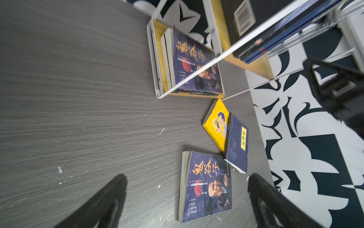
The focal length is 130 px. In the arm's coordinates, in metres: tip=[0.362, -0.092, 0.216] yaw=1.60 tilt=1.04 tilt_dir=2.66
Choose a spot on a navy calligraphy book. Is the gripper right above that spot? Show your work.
Navy calligraphy book: pixel (207, 185)
Spot straight below the gripper: (115, 172)
Error right in the image ≈ 0.243 m
Error up in the image ≈ -0.039 m
Image right, in the arm's axes = (cos(yaw), sin(yaw)) = (cos(1.60), sin(1.60)) = (-0.029, 1.000)
Image up, in the arm's axes = (-sin(yaw), cos(yaw)) = (-1.000, -0.029)
Move = error right × image right + error up × image up = 0.243 × (-0.029, 1.000) + (-0.039) × (-1.000, -0.029) = (0.032, 0.244) m
Target = tip + move = (0.362, -0.092) + (0.032, 0.244) = (0.394, 0.152) m
Length of the move = √(0.032² + 0.244²) = 0.246 m
Lined up (within 0.02 m)? 0.246 ≥ 0.02, so no
